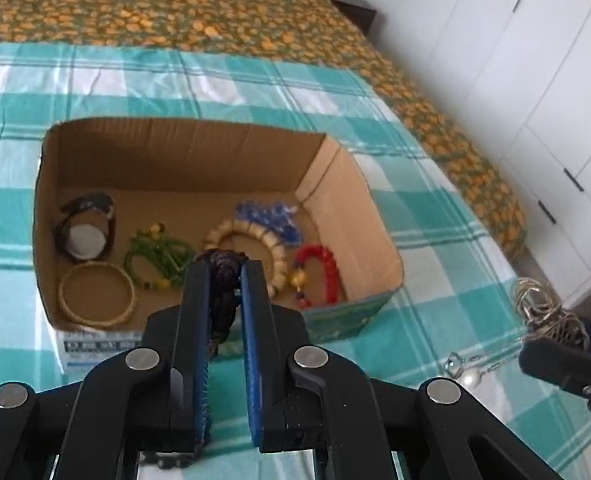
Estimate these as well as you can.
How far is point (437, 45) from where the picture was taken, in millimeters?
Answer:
2270 mm
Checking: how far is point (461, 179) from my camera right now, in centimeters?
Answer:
129.3 cm
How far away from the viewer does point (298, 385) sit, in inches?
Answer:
3.2 in
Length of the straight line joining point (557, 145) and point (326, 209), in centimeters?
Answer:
180.4 cm
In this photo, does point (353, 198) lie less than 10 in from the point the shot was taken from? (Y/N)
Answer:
N
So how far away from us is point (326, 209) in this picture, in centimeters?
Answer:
47.4 cm
